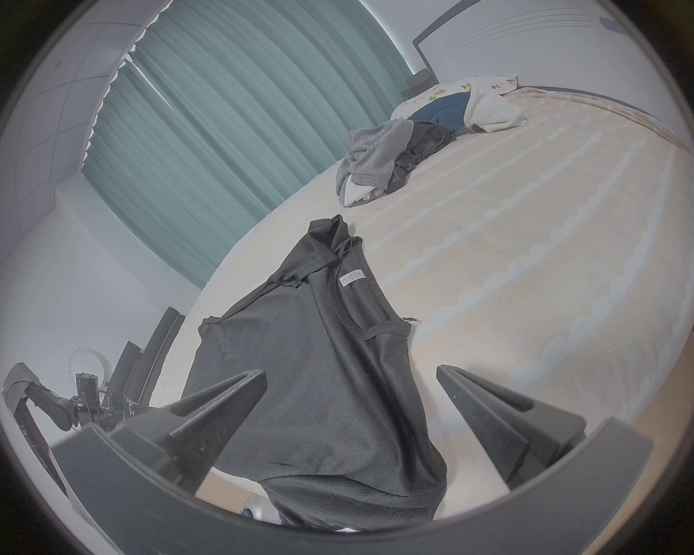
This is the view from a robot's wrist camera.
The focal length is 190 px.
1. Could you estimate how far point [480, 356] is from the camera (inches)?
4.5 in
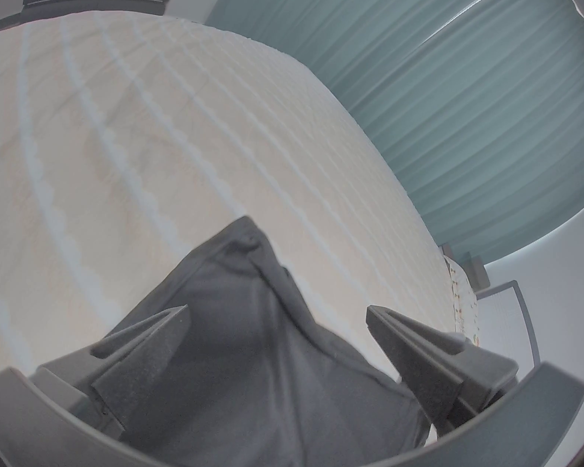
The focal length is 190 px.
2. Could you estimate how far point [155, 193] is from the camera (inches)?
5.9 in
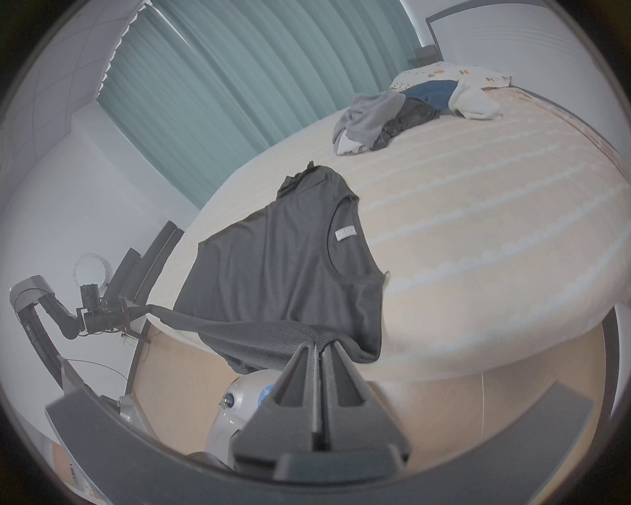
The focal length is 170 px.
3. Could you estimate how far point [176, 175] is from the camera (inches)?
73.0 in
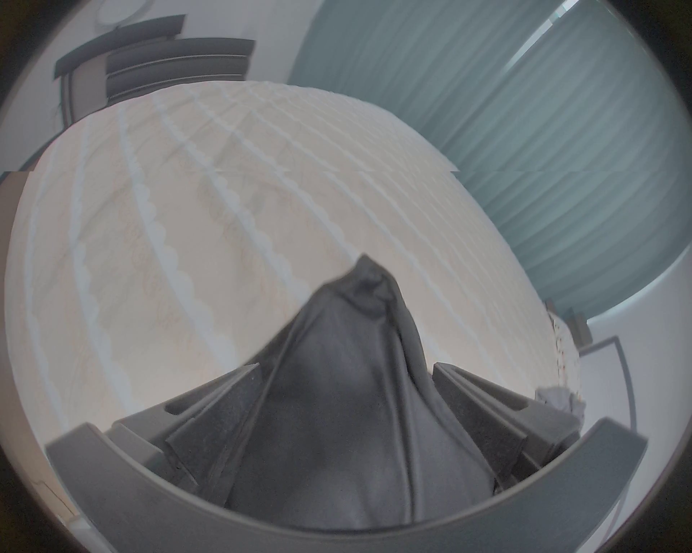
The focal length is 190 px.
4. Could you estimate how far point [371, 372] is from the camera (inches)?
5.7 in
